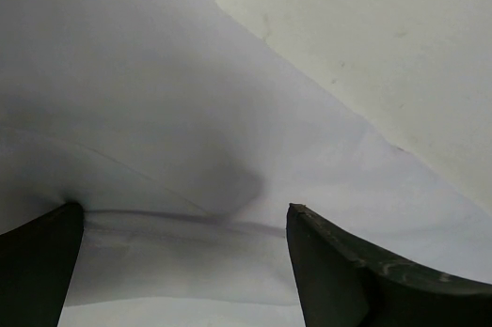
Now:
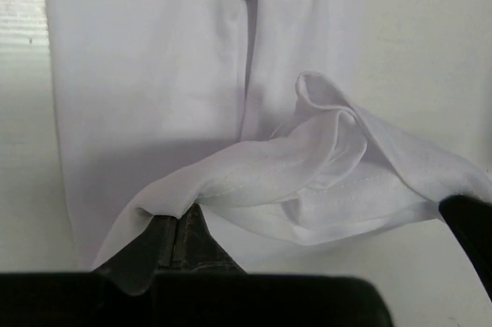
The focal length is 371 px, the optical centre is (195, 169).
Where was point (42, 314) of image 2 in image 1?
on the gripper
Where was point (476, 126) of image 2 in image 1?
out of view
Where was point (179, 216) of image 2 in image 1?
on the gripper
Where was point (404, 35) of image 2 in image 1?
out of view
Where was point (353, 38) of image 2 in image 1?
out of view
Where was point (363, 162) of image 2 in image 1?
out of view
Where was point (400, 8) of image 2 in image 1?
out of view
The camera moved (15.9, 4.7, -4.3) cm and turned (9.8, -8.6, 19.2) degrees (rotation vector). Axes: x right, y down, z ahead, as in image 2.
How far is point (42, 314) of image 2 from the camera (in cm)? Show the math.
Same point in image 1: it moves with the camera, so can't triangulate
Depth by eye ≈ 3.2 cm
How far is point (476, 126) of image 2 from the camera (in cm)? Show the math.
Same point in image 1: out of view, so can't triangulate
Depth by eye ≈ 35.5 cm
